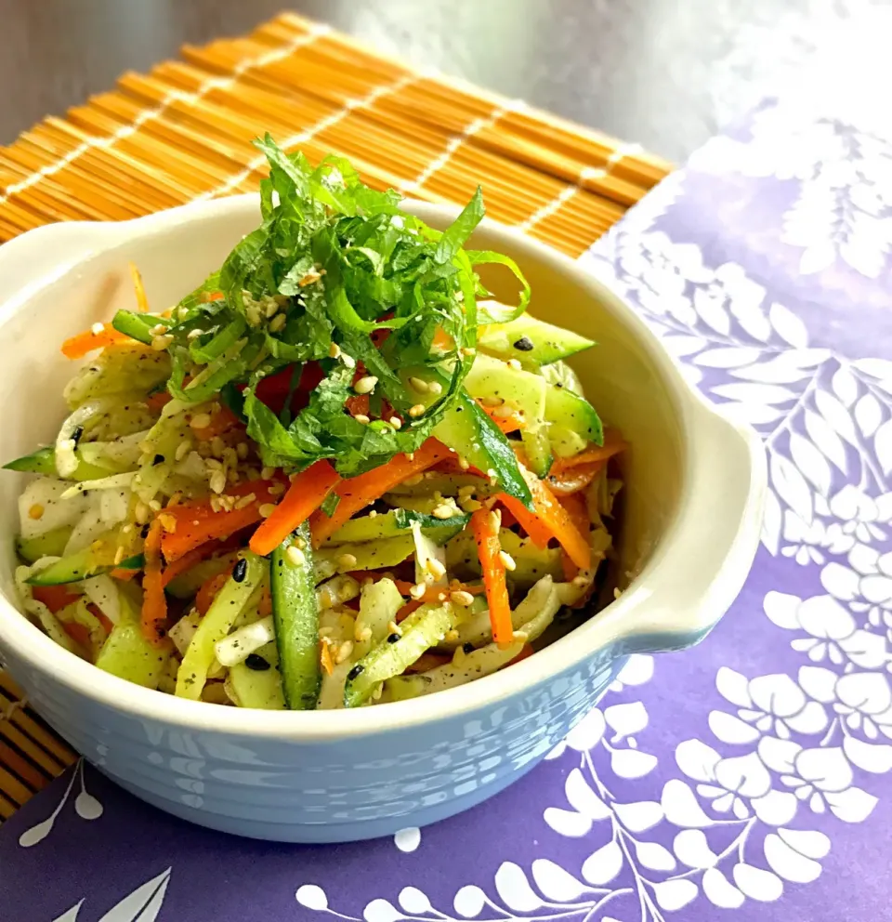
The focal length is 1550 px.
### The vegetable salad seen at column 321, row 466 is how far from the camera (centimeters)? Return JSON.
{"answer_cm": 30.3}

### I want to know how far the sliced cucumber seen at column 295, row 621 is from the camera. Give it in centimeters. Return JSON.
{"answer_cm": 29.8}

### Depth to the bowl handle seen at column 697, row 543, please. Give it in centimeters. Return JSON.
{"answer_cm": 29.7}

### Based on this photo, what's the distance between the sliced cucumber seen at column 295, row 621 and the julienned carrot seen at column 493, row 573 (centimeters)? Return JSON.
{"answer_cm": 4.1}

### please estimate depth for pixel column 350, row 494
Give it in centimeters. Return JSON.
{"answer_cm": 30.7}

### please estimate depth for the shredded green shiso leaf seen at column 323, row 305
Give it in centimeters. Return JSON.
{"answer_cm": 29.9}

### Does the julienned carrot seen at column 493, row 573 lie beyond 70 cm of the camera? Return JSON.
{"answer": false}

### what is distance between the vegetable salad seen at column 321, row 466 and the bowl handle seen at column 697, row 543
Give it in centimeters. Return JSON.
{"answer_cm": 7.4}

